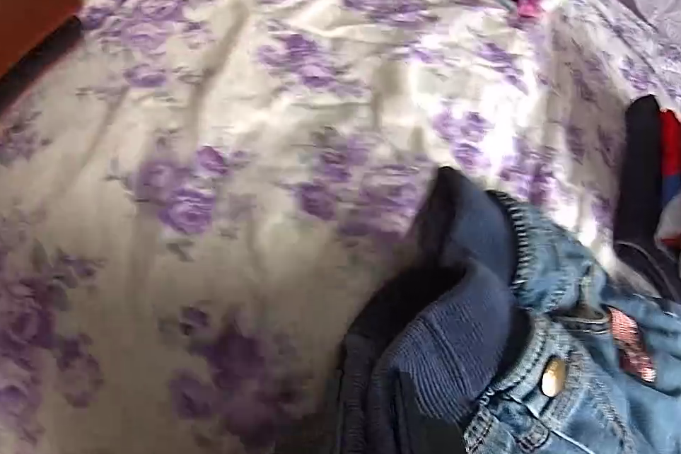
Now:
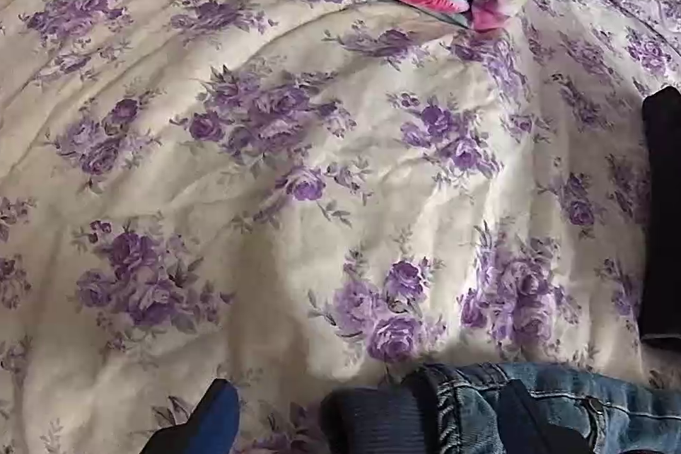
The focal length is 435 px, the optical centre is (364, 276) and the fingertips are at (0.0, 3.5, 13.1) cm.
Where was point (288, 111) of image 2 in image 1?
[407, 12]
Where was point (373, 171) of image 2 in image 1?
[459, 61]
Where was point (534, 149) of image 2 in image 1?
[549, 98]
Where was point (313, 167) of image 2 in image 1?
[424, 45]
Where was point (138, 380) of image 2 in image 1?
[301, 114]
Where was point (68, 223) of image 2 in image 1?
[250, 14]
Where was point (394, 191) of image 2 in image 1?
[471, 75]
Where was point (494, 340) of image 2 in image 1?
[519, 190]
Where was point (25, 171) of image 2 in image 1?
out of view
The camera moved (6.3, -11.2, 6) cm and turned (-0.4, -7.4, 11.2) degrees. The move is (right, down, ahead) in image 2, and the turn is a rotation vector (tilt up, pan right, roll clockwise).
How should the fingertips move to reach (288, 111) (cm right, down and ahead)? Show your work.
Same point in image 1: (407, 12)
Lens distortion: large, but it has little effect on this depth
With the camera's turn undone = (407, 12) rotated by (0.4, 7.4, -11.2) degrees = (411, -5)
Parallax in x = 411 - 288 = 123 px
Pixels from centre = 411 - 364 = 47 px
Depth = (focal length · move right - pixels from centre · move ahead) / parallax = (435 · 6.3 - 47 · 6) / 123 = (2740.5 - 282) / 123 = 2458.5 / 123 = 20.0 cm
Right of the camera ≈ -3.7 cm
Down from the camera ≈ -8.1 cm
Offset = (right, down, depth) - fingertips = (-3.7, -8.1, 20.0) - (0.0, 3.5, 13.1) = (-3.7, -11.6, 6.9) cm
Between the fingers? no
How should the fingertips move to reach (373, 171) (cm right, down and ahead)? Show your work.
Same point in image 1: (459, 61)
Lens distortion: too large to triangulate
Estimated depth ≈ 19.5 cm
Right of the camera = (x - centre x) · depth / focal length = (373 - 364) · 19.5 / 435 = 0.4 cm
Down from the camera = (y - centre y) · depth / focal length = (171 - 276) · 19.5 / 435 = -4.7 cm
Offset = (right, down, depth) - fingertips = (0.4, -4.7, 19.5) - (0.0, 3.5, 13.1) = (0.4, -8.2, 6.4) cm
Between the fingers? no
